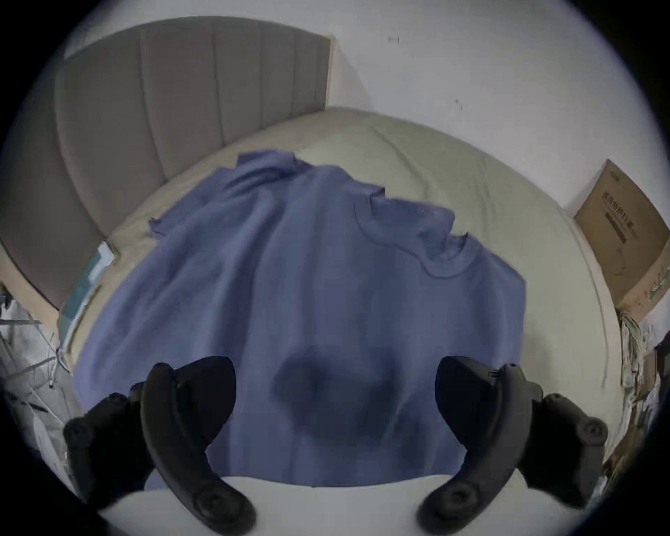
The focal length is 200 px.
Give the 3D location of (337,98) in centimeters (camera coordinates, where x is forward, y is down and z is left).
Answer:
(70.2, -79.7, -1.1)

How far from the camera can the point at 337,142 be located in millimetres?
365

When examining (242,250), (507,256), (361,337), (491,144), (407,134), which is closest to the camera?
(361,337)

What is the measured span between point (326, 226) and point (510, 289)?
0.23 metres

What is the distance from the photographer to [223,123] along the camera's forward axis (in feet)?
1.03

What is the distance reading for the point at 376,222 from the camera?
0.21 metres

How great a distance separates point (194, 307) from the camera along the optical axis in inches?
5.18

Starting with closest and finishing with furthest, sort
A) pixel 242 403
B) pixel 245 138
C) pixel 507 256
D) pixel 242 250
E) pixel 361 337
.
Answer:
1. pixel 242 403
2. pixel 361 337
3. pixel 242 250
4. pixel 507 256
5. pixel 245 138

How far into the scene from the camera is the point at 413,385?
0.12 m

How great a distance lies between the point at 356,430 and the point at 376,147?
45.6cm

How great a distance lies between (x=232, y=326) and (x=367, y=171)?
282 mm

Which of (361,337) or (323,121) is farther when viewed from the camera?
(323,121)

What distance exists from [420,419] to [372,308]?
0.09 meters

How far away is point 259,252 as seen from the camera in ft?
0.55

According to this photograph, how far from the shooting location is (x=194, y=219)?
16.5 cm

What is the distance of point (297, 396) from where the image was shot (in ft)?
0.34

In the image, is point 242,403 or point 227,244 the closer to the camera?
point 242,403

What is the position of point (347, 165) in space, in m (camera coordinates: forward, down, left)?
(0.293, -0.166, -0.019)

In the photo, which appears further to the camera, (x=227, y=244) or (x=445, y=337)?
(x=227, y=244)

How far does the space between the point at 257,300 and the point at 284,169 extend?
17.4 centimetres

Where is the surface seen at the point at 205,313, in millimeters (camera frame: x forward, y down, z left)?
(131, 34, 101)

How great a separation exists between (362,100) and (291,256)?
0.92 m

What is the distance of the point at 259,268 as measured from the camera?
0.527ft
